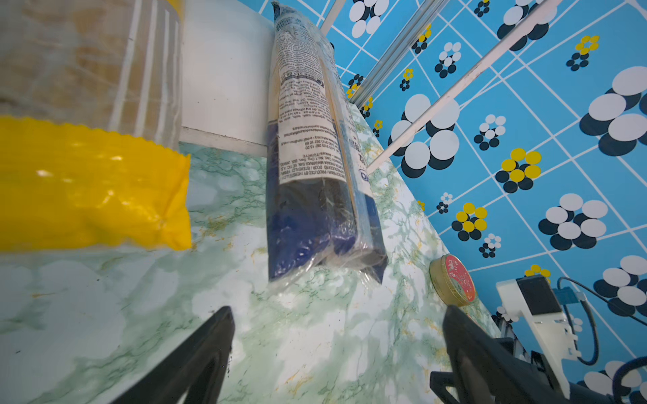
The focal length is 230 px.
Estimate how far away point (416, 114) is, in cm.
68.1
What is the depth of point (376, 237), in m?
0.130
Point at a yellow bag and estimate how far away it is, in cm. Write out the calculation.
Position in the image: (93, 186)
Opposite edges: (95, 129), (95, 243)
Apparent size = 243 - 129 = 114 px
True size ≈ 3.0 cm
Distance = focal length * true size / apparent size = 230 * 3.0 / 114 = 6.1 cm
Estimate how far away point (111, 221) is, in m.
0.062
